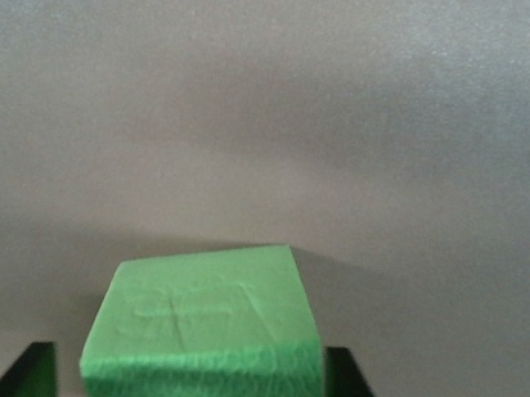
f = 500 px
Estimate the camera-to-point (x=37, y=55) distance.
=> 150 millimetres.
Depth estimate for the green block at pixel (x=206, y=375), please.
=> 123 millimetres.
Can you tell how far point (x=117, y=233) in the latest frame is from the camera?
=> 172 millimetres.
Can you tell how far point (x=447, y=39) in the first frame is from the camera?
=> 161 millimetres.
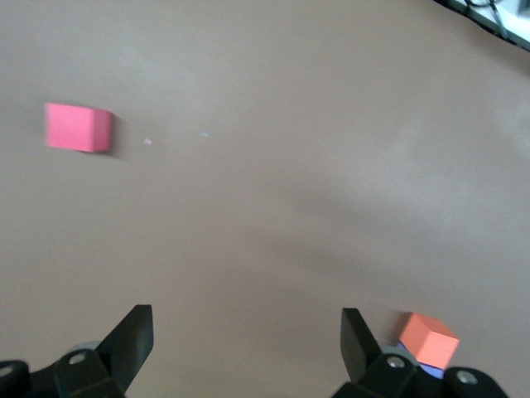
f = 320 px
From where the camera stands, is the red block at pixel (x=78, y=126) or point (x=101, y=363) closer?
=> Point (x=101, y=363).
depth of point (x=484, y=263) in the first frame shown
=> 188 millimetres.
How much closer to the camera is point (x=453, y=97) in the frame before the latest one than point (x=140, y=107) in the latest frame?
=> 331 millimetres.
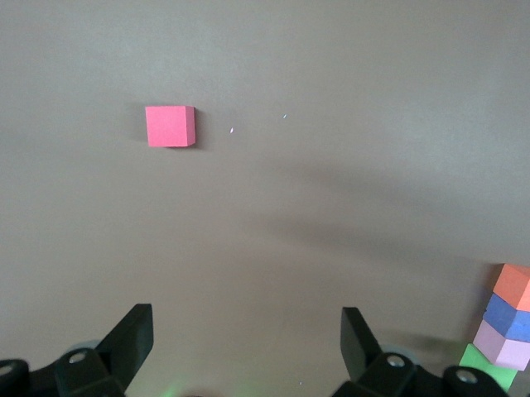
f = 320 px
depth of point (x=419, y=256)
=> 600 millimetres.
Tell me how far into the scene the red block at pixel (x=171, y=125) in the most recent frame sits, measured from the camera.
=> 478 millimetres.
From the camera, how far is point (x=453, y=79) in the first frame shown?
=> 165 millimetres.
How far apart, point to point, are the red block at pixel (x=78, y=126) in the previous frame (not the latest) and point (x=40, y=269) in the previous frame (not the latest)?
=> 272 millimetres.
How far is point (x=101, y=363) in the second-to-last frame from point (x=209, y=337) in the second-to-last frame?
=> 529 millimetres.
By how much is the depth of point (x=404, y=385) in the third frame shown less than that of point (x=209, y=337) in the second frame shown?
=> 497 millimetres.
